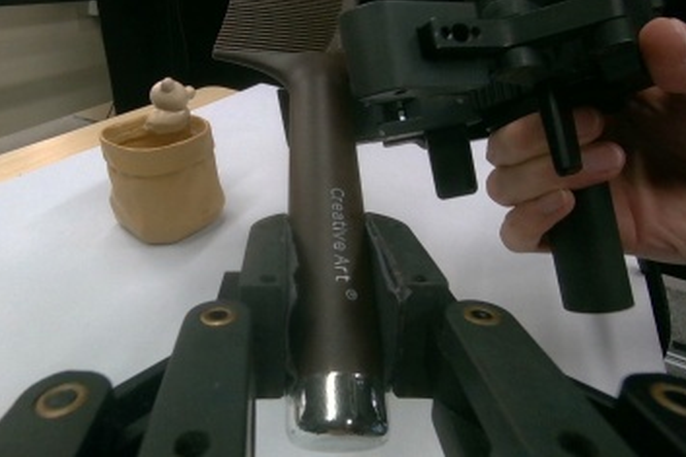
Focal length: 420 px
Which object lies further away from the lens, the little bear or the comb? the little bear
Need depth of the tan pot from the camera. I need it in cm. 28.3 cm
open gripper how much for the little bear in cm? 2.6 cm
